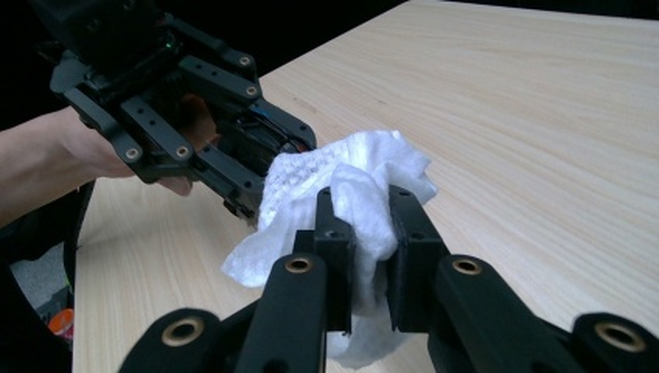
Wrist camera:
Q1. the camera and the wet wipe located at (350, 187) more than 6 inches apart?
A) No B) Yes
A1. A

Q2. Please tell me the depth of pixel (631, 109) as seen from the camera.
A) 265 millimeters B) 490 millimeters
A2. A

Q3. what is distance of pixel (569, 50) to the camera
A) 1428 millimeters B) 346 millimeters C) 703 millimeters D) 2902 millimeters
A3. B

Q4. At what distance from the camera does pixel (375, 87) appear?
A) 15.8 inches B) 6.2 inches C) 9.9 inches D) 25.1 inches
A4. A

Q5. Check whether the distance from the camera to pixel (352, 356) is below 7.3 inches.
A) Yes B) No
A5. A

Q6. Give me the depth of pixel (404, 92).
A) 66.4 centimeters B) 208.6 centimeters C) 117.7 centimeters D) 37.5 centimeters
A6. D

